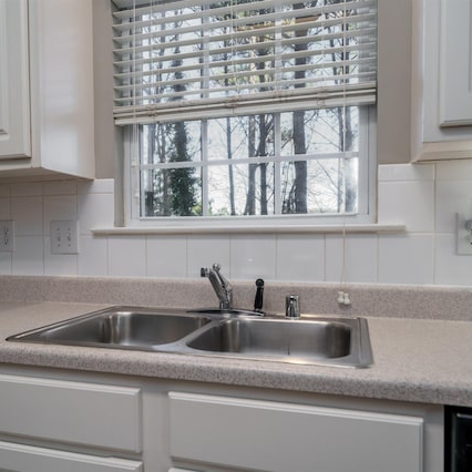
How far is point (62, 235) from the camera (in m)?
1.52
